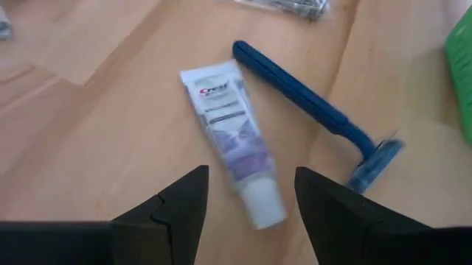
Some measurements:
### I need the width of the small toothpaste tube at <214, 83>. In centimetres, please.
Maybe 2.3 cm.

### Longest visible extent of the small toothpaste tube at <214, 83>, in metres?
Probably 0.098 m.

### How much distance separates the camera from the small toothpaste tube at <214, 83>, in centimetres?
That's 13.8 cm.

